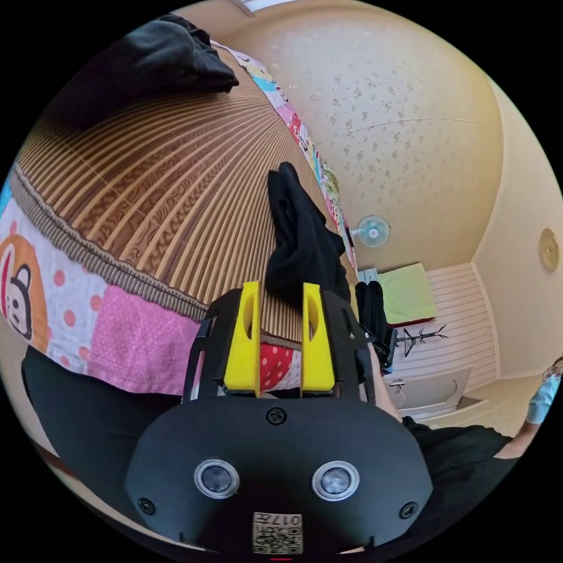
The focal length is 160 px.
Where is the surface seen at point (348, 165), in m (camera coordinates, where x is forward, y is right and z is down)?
(1.473, 0.715, -1.357)

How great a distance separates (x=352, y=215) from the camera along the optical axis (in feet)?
6.78

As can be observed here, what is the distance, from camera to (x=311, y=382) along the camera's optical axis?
0.06m

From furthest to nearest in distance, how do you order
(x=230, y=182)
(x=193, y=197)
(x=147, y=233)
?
(x=230, y=182)
(x=193, y=197)
(x=147, y=233)

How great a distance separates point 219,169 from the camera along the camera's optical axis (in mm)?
197

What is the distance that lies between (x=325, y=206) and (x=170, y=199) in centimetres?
103.8

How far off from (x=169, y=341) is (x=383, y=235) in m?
2.28

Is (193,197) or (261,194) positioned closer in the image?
(193,197)

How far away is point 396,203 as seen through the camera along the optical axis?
1742 mm

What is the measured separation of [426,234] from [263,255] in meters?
3.02

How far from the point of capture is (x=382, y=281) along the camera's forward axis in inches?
113.55

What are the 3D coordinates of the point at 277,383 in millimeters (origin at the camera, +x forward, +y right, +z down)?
(265, -12, 169)

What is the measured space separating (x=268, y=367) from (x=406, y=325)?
10.840ft

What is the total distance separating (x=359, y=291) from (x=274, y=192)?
0.77 meters

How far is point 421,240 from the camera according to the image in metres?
2.16

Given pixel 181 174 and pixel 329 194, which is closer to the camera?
pixel 181 174

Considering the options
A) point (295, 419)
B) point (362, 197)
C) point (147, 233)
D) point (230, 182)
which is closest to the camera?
point (295, 419)

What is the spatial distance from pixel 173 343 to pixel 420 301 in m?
3.32

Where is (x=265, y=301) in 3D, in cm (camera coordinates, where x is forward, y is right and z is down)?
(23.9, -2.8, 2.0)

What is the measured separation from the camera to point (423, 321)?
2336 millimetres

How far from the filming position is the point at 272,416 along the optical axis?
49mm

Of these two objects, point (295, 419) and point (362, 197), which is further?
point (362, 197)
